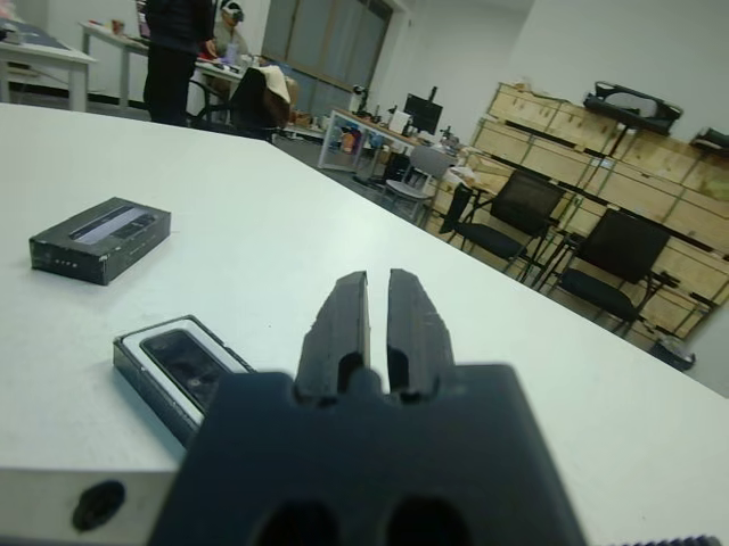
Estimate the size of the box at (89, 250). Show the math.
Actual span ≈ 11.1 cm
Endpoints: (48, 271), (166, 212)
Span in pixels = √((166 − 48)² + (271 − 212)²) = 132 px
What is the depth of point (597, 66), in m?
2.703
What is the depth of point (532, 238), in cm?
252.8
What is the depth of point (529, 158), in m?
2.978
